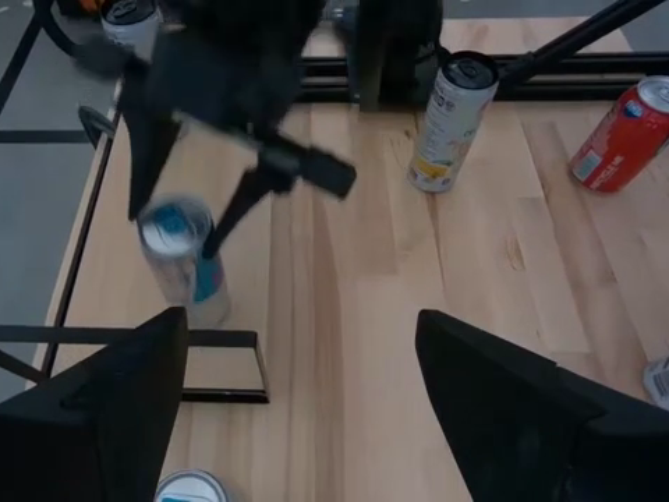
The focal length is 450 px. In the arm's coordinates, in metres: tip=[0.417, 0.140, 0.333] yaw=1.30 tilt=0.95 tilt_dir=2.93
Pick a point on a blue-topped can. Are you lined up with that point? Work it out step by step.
Blue-topped can: pixel (176, 223)
Where the gripper would land, going straight down: (320, 495)
Error right in the picture: about -0.087 m
Error up in the picture: about 0.142 m
Picture right, in the arm's axes = (cos(yaw), sin(yaw)) = (cos(1.30), sin(1.30)) = (0.267, 0.964)
Picture up, in the arm's axes = (-sin(yaw), cos(yaw)) = (-0.964, 0.267)
Move = error right * picture right + error up * picture up = -0.087 * (0.267, 0.964) + 0.142 * (-0.964, 0.267) = (-0.160, -0.046) m
Goal = tip + move = (0.417, 0.140) + (-0.160, -0.046) = (0.257, 0.094) m
Distance to move = sqrt((-0.160)^2 + (-0.046)^2) = 0.166 m
Lined up (within 0.02 m)? 0.166 >= 0.02, so no
